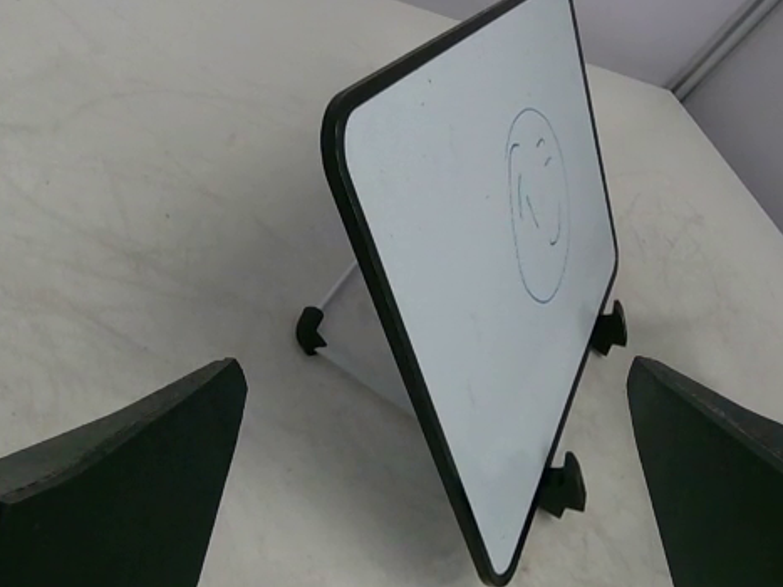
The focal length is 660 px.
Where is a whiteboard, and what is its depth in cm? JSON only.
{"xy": [478, 255], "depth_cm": 27.0}
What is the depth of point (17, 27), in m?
0.351
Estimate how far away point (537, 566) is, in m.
0.322
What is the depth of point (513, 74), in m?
0.315
